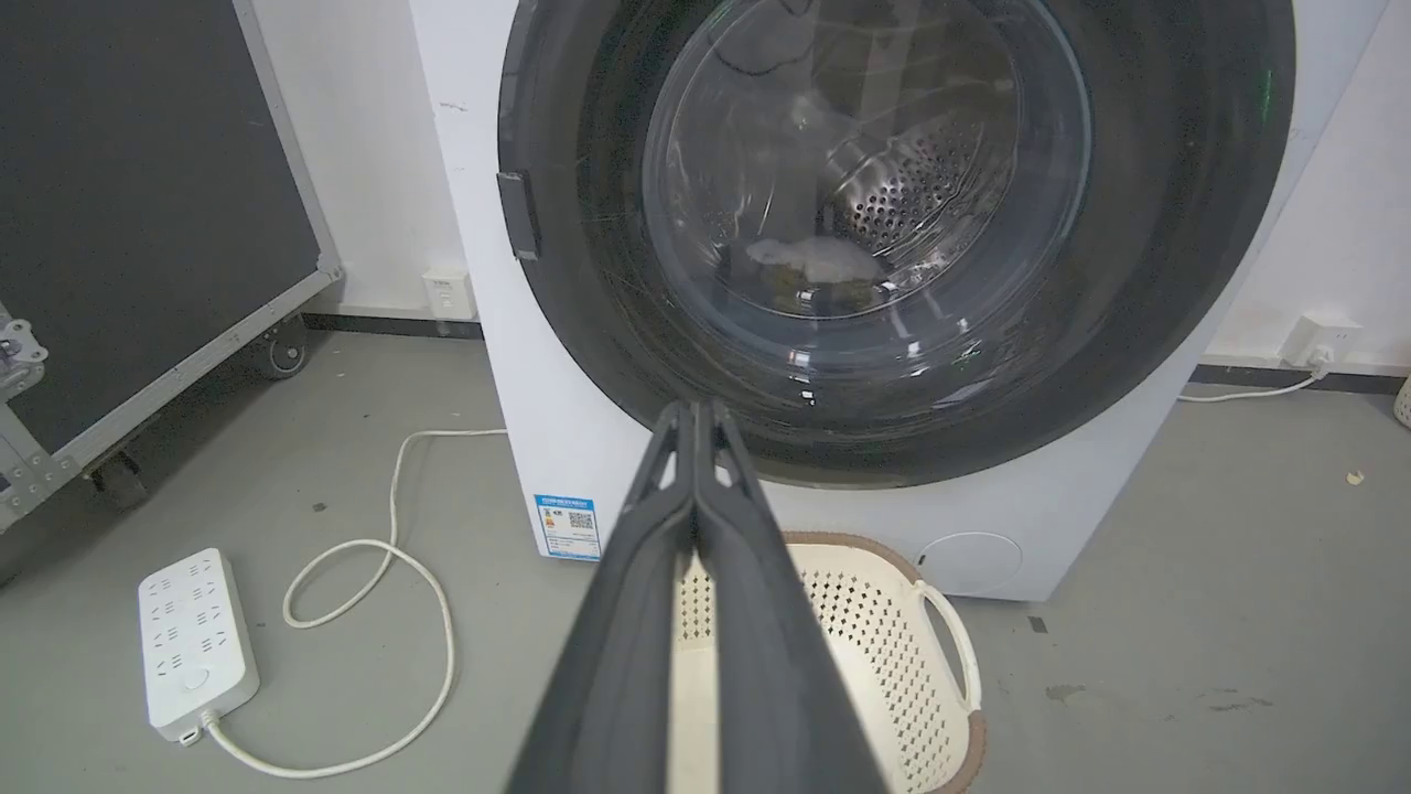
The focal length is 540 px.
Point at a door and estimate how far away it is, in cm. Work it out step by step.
Location: (1156, 276)
Opposite edges: (513, 243), (1247, 243)
Size in the image = 1247 − 513 = 734 px
Physical size ≈ 48.7 cm
Depth = focal length × physical size ÷ size in the image = 540 × 48.7 ÷ 734 = 35.8 cm
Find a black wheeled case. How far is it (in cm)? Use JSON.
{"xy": [131, 222], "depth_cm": 69.1}
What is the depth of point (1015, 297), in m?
0.41
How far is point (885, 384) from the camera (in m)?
0.45
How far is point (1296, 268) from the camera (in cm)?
88.5
